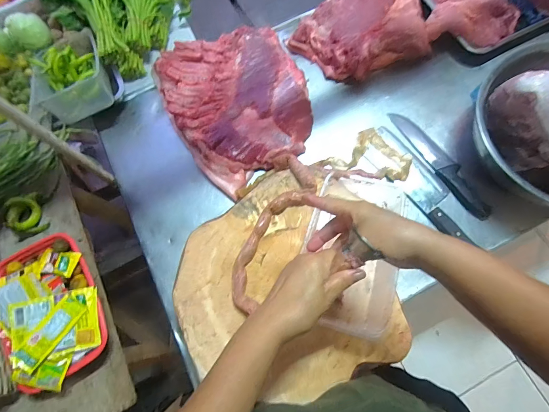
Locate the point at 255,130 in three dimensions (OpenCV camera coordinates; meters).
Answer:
(-0.044, -0.178, 0.716)

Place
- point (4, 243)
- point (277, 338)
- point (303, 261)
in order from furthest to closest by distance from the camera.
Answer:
point (4, 243)
point (303, 261)
point (277, 338)

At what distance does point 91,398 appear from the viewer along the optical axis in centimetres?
46.6

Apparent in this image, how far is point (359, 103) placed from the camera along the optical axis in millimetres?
770

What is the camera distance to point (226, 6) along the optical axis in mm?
1845

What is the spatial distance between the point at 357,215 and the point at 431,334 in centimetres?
111.4

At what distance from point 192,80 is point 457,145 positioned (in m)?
0.647

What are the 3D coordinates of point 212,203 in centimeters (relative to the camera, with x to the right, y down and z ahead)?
(-14.4, -0.7, 71.3)

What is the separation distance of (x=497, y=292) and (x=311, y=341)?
31.8 centimetres

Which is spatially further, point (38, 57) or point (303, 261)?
point (38, 57)

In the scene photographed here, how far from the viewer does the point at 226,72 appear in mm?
743

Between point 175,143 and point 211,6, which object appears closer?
point 175,143

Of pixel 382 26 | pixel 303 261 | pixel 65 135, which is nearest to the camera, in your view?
pixel 303 261

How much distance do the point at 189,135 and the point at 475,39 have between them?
73.9 centimetres

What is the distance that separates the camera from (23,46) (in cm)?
77.3

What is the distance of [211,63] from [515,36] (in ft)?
2.557

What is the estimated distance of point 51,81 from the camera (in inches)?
28.36

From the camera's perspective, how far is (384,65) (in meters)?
0.770

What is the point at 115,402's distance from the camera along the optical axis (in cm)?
46.2

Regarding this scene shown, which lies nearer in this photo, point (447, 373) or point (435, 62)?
point (435, 62)

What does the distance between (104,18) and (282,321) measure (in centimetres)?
85.9

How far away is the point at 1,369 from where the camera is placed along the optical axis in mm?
448

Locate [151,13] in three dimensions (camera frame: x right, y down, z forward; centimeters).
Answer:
(-31.9, -50.0, 79.2)
